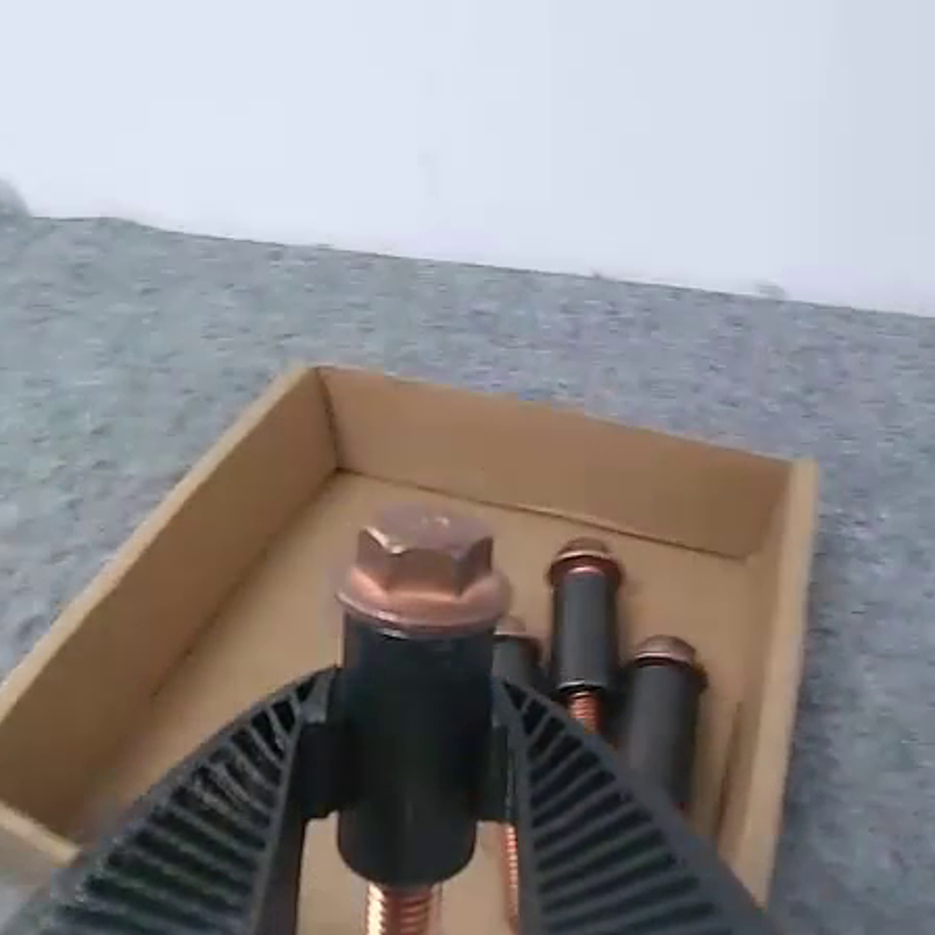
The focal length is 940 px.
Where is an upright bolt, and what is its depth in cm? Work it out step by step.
Position in the image: (420, 574)
Edge pixels: (349, 753), (483, 756)
Apparent size = sqrt((483 - 349)^2 + (756 - 753)^2) = 134 px
Physical size: about 1.6 cm
Distance = focal length * physical size / apparent size = 940 * 1.6 / 134 = 11.2 cm
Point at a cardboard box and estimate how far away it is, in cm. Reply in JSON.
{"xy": [140, 650], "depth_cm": 24.7}
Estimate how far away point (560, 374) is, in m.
0.342
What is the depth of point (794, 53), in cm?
33.2
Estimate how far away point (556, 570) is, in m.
0.261
